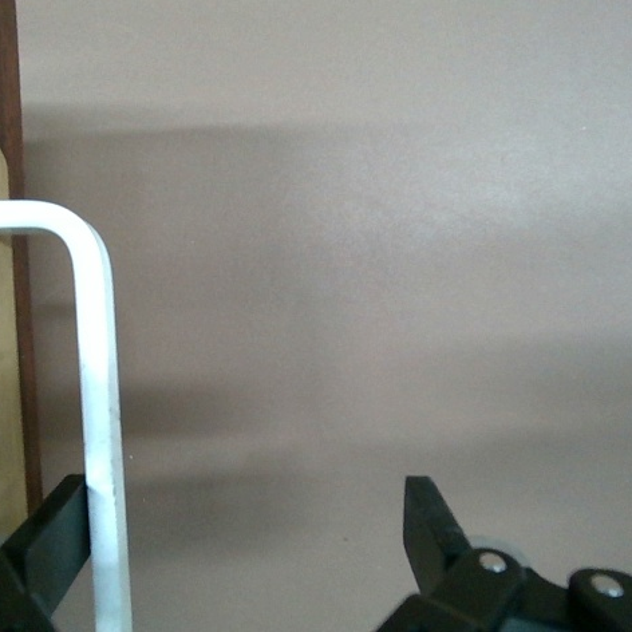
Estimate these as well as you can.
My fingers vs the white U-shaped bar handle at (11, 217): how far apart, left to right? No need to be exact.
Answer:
6 centimetres left.
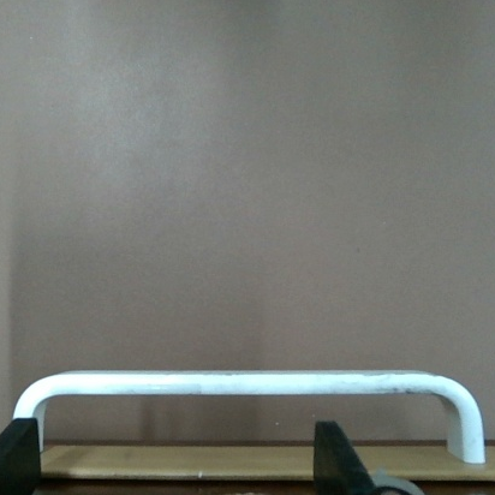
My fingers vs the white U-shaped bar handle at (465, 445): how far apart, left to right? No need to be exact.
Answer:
11 centimetres right.
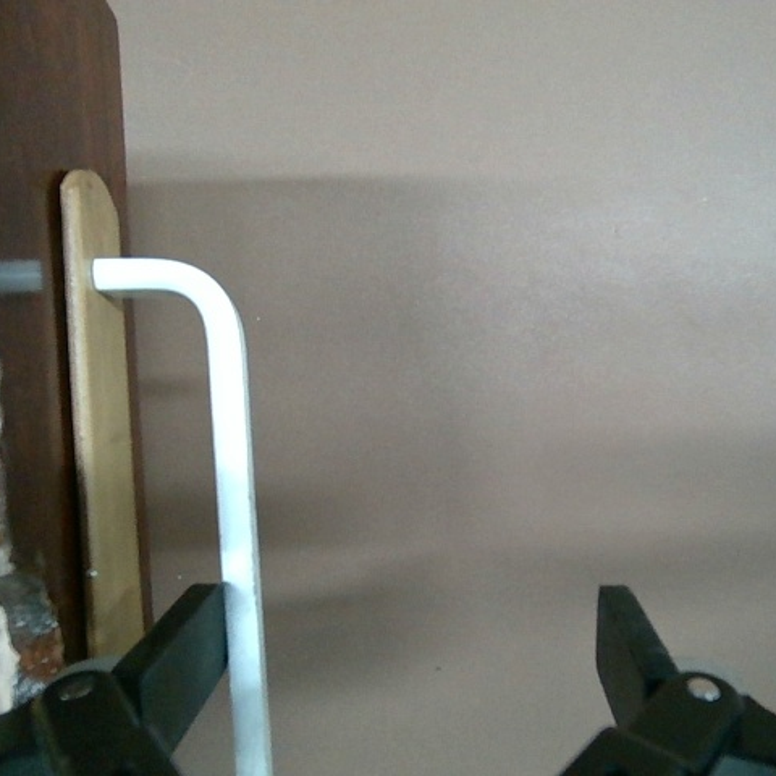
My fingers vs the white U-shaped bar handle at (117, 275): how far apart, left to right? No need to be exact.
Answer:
7 centimetres left.
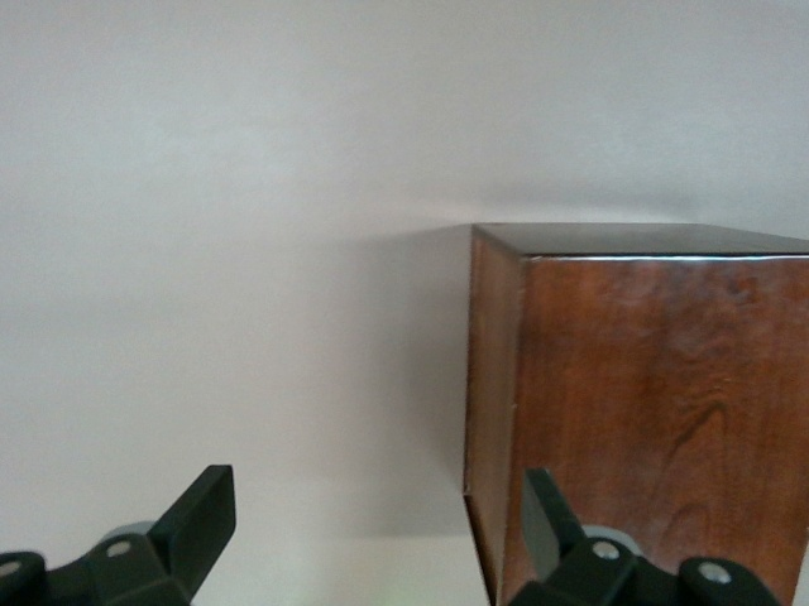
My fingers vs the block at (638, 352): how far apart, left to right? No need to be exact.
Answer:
18 centimetres right.
